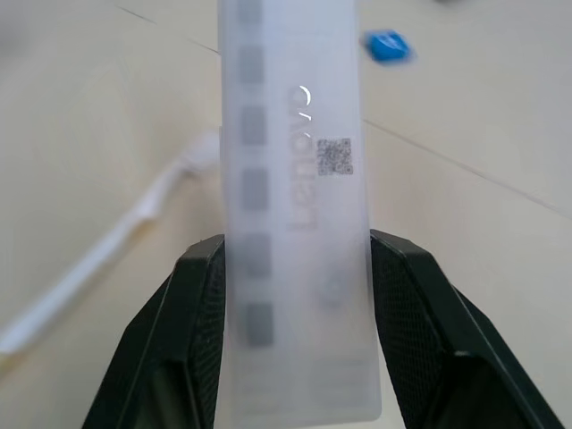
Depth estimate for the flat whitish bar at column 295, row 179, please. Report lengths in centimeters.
9.2 cm
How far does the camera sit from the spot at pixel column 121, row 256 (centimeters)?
19.3 cm
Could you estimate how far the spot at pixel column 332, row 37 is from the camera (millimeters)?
97 mm
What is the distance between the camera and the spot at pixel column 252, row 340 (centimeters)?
8.9 cm
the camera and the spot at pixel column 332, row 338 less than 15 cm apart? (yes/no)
yes
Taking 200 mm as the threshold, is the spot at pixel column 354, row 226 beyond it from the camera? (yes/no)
no
